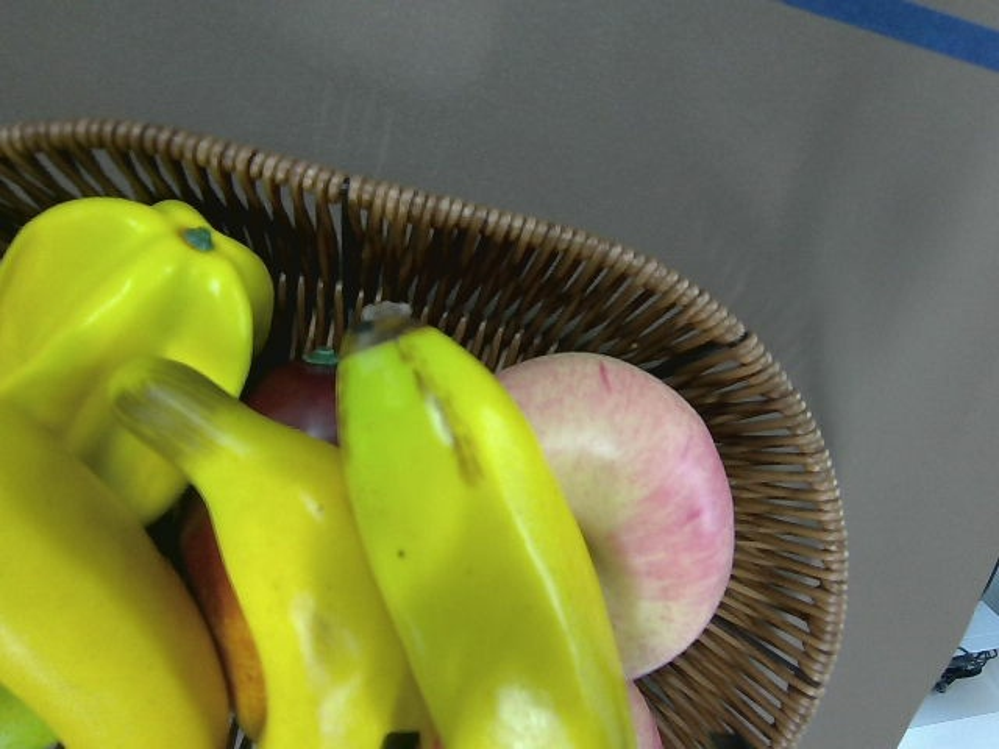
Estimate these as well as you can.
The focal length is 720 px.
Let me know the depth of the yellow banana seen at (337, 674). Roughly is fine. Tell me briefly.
Depth: 5 inches.

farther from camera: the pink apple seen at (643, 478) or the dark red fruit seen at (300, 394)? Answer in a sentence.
The dark red fruit is the more distant one.

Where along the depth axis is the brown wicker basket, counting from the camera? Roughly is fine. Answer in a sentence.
The depth is 8 inches.

